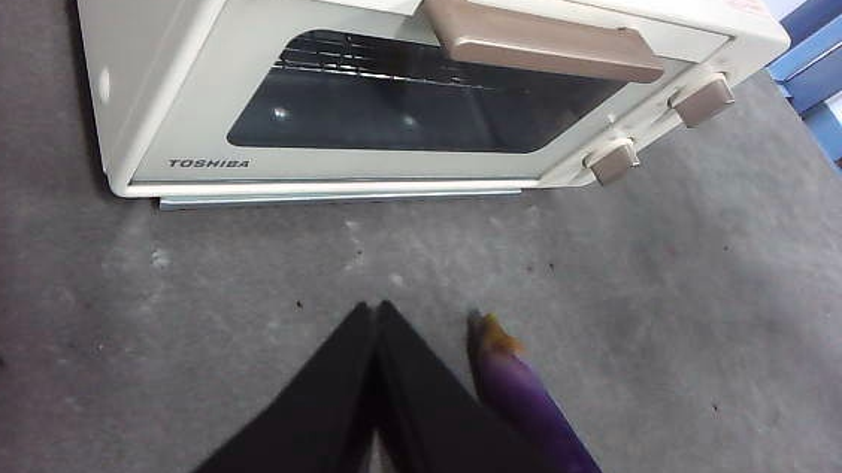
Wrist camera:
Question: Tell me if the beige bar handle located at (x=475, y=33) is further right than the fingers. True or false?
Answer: True.

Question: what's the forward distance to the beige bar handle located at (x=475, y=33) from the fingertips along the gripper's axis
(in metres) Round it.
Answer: 0.15

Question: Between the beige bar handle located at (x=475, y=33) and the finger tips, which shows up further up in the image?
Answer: The beige bar handle located at (x=475, y=33).

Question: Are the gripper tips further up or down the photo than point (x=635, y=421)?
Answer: Up.

